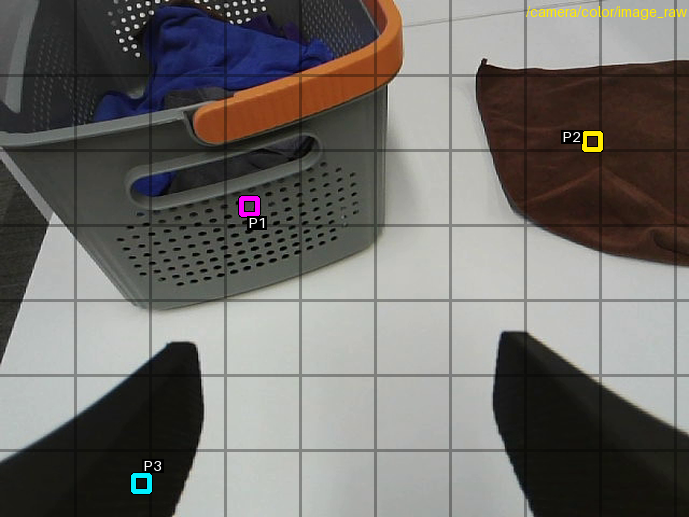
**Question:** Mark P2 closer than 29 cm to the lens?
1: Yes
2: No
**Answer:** 2

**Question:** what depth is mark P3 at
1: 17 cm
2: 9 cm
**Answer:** 2

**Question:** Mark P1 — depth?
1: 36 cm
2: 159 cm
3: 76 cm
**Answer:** 1

